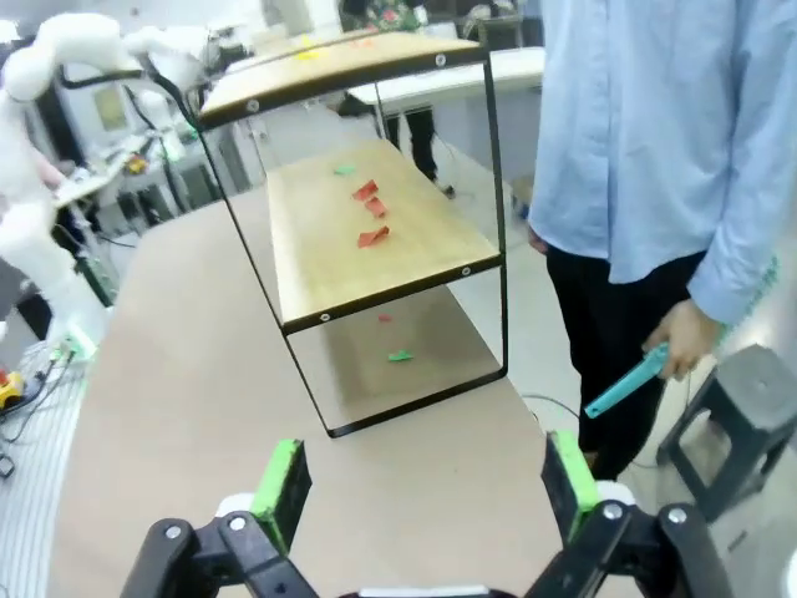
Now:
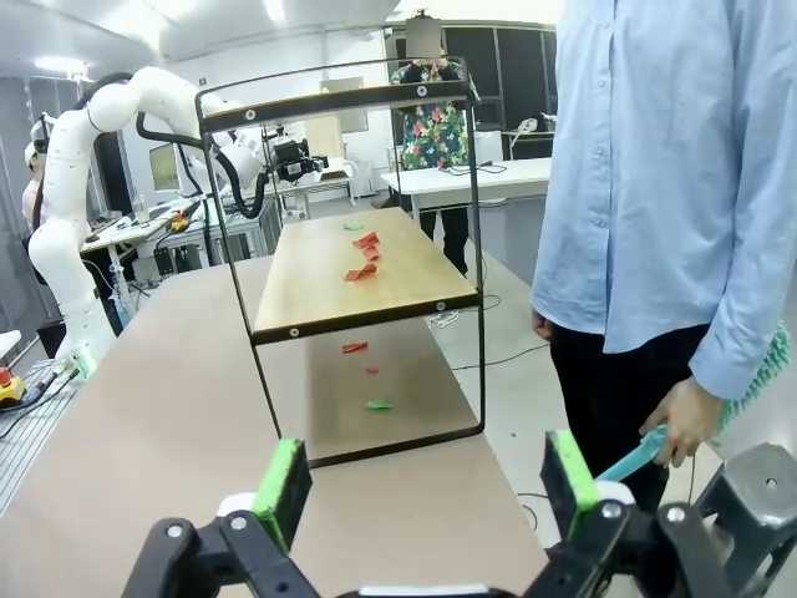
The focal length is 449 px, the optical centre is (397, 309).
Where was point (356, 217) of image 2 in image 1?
[343, 156]
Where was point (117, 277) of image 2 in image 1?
[84, 232]
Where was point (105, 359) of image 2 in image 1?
[102, 346]
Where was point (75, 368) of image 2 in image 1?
[70, 349]
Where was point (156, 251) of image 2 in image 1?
[119, 197]
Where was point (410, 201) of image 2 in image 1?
[374, 109]
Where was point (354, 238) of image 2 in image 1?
[351, 188]
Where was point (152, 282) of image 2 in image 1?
[119, 229]
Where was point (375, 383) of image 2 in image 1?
[390, 331]
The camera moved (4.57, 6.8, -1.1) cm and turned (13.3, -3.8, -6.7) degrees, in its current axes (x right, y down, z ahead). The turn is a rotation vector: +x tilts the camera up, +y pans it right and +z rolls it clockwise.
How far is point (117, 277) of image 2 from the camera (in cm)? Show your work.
In image 1: (84, 232)
Lens distortion: too large to triangulate
Estimated depth ≈ 234.4 cm
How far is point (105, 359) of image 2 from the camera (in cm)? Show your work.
In image 1: (102, 346)
Lens distortion: too large to triangulate
Estimated depth ≈ 71.0 cm
